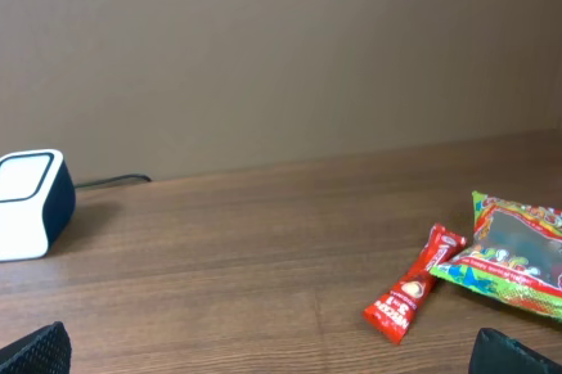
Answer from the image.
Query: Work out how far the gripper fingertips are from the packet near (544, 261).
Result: 33.1 centimetres
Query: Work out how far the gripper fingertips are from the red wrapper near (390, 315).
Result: 25.8 centimetres
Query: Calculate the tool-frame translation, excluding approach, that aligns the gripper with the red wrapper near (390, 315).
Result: 9.3 centimetres to the right / 15.1 centimetres down
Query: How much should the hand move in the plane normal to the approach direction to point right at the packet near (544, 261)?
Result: 22.2 centimetres to the right / 11.9 centimetres down
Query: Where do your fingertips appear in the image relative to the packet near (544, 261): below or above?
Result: below
